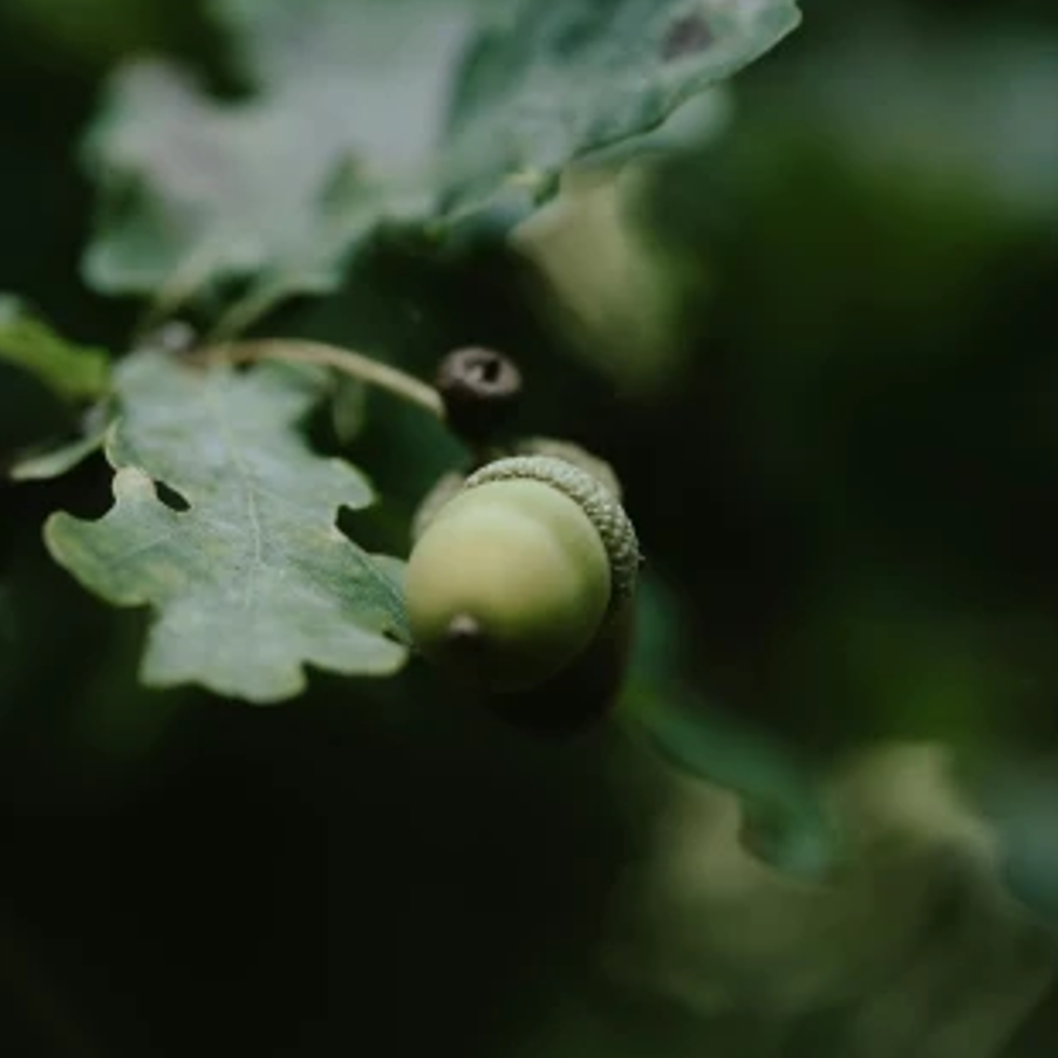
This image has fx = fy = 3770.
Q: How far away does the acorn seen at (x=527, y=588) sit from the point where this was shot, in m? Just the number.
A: 0.274
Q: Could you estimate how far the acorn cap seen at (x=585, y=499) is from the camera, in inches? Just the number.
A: 11.3
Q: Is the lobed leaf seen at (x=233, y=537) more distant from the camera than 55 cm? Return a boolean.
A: False
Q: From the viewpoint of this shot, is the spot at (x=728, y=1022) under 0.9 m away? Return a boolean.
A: True
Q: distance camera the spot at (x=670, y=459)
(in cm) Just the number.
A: 46.4
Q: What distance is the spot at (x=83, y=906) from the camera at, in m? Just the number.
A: 0.459
